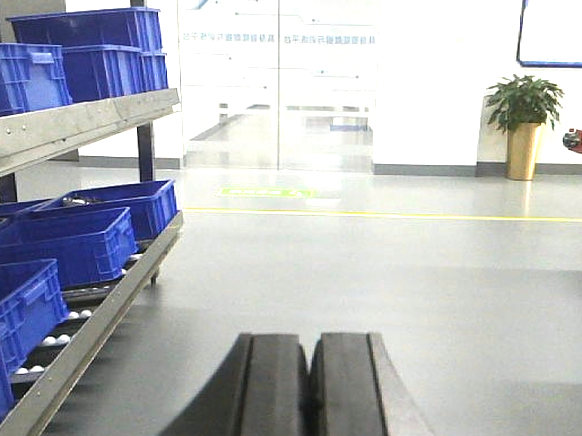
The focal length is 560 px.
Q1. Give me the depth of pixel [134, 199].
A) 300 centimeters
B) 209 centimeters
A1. B

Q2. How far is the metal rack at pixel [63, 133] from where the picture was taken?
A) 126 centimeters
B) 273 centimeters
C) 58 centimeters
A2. A

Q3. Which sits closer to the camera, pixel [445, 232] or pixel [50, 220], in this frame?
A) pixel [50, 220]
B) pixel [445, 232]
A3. A

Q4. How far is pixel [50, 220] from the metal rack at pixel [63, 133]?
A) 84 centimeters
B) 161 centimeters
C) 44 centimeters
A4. A

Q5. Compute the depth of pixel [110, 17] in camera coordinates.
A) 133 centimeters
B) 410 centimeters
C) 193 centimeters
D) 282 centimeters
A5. C

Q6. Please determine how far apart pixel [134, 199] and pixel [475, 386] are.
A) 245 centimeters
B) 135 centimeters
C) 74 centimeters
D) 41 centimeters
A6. B

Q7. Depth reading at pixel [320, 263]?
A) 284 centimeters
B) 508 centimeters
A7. A

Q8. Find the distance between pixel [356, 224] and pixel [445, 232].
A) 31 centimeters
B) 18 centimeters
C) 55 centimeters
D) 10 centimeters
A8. C

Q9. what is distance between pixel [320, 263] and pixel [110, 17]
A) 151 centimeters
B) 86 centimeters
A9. A

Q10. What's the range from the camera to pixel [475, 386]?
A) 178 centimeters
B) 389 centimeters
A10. A

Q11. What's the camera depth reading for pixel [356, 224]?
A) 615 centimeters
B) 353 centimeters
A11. B

